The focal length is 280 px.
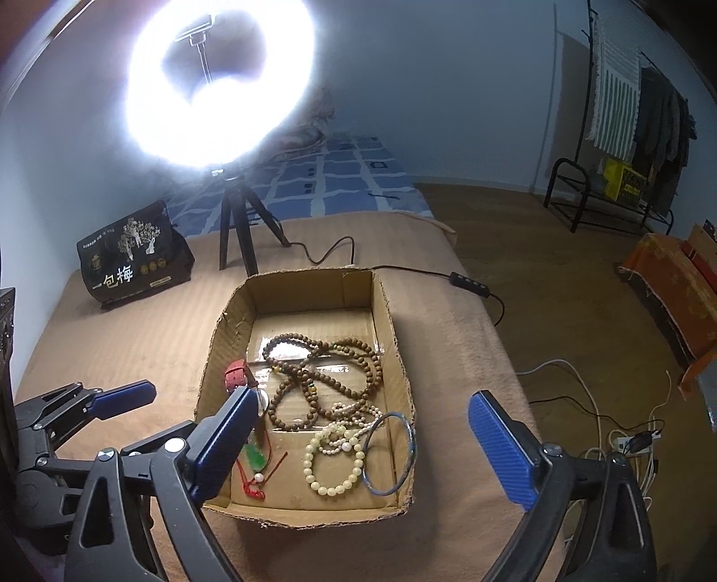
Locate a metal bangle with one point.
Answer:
(390, 452)

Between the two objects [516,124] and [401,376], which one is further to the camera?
[516,124]

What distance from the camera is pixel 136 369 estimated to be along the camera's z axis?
0.294 m

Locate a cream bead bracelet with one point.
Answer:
(332, 466)

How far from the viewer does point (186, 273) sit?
0.420 metres

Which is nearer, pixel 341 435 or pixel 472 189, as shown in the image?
pixel 341 435

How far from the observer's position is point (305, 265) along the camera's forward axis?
44.1 centimetres

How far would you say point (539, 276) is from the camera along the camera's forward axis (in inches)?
36.91

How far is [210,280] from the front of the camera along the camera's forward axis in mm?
427

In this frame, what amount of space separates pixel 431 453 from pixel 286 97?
0.409m

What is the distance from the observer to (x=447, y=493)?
0.203 metres

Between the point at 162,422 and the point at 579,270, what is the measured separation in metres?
1.475

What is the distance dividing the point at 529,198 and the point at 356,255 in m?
1.721

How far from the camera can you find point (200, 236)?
0.547m

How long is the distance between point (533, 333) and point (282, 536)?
845 mm

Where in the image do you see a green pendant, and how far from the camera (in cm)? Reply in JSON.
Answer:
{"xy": [256, 459], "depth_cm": 21.8}

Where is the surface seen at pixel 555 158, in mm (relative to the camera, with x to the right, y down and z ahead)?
(1406, -1104, 1390)

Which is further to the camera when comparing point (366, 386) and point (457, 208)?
point (457, 208)

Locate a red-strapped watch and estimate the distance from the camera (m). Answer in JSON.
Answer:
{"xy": [235, 376], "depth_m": 0.226}

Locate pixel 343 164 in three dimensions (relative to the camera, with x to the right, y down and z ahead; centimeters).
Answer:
(-6.2, -53.3, 89.9)

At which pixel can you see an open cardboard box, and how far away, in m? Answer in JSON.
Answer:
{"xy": [224, 331], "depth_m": 0.276}

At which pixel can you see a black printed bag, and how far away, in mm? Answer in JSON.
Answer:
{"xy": [130, 255], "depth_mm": 360}

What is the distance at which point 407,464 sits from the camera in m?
0.170
